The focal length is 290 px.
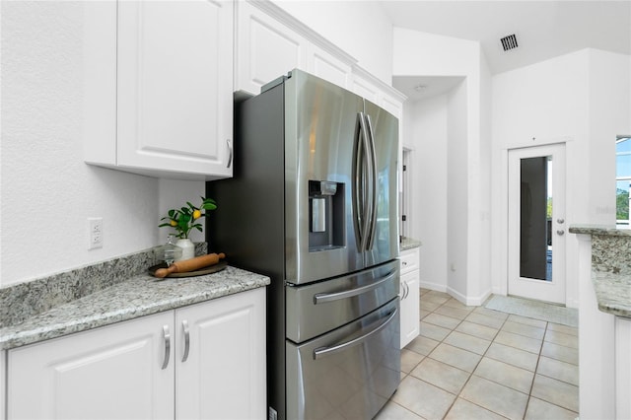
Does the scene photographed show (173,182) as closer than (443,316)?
Yes

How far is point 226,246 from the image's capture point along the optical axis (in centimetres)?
164

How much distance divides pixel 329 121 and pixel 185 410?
1.32 meters

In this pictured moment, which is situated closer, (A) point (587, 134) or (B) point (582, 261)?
(B) point (582, 261)

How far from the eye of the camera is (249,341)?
1257mm

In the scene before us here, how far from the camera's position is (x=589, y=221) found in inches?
142

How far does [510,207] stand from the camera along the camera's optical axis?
4117 millimetres

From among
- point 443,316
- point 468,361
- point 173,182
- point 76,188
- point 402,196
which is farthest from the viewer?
point 402,196

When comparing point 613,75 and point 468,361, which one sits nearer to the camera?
point 468,361

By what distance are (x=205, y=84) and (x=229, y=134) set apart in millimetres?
256

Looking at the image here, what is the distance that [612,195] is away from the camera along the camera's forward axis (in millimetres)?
3570

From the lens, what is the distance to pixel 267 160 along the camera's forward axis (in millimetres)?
1390

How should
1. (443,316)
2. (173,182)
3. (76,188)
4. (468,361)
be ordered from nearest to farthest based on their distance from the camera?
(76,188), (173,182), (468,361), (443,316)

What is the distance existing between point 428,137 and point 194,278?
13.8 feet

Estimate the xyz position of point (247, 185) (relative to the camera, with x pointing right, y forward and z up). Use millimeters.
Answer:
(-354, 1501, 127)

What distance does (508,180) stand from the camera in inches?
163

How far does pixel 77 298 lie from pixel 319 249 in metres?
0.97

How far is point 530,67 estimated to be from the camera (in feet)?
13.1

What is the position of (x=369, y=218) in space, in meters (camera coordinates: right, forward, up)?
(0.29, 1.53, -0.04)

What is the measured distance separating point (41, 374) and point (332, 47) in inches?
90.1

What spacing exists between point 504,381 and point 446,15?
147 inches

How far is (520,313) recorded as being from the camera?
346 centimetres

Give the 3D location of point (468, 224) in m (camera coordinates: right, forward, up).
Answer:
(2.03, 3.79, -0.19)
